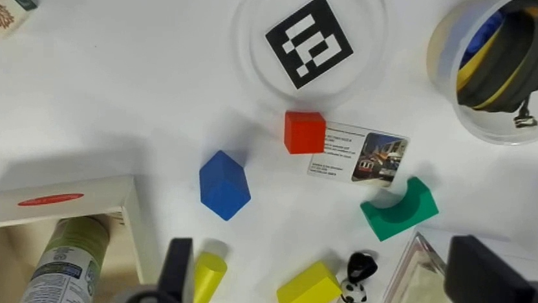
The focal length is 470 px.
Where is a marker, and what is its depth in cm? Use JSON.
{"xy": [310, 41], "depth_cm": 39.2}
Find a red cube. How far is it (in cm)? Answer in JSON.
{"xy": [304, 133], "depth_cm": 39.7}
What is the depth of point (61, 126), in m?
0.412
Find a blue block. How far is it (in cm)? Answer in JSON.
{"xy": [224, 186], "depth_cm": 38.4}
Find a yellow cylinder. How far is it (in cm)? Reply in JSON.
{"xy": [208, 278], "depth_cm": 46.6}
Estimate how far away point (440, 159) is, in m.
0.449
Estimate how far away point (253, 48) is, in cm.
39.1
